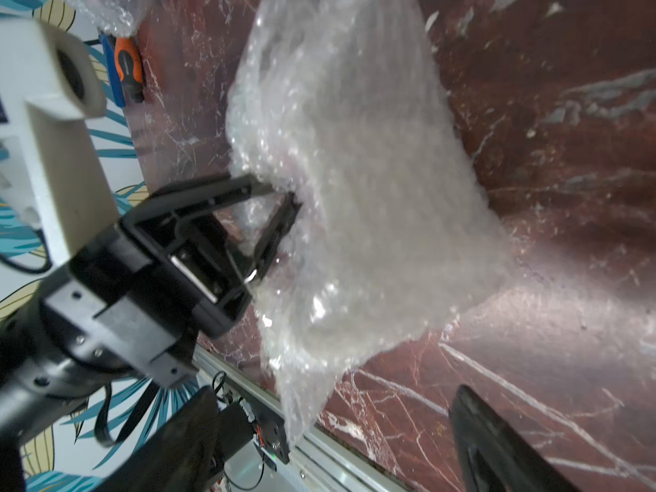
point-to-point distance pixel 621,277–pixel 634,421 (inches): 2.5
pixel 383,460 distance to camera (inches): 10.2
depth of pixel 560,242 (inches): 4.8
